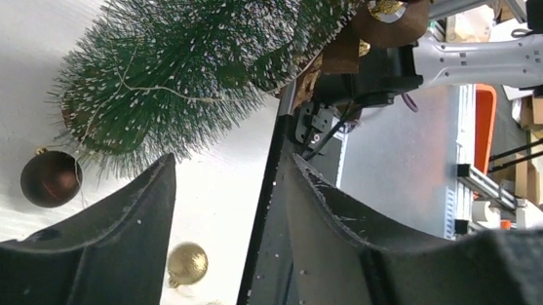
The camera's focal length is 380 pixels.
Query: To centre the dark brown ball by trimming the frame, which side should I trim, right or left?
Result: right
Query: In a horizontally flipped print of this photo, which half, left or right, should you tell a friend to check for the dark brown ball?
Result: right
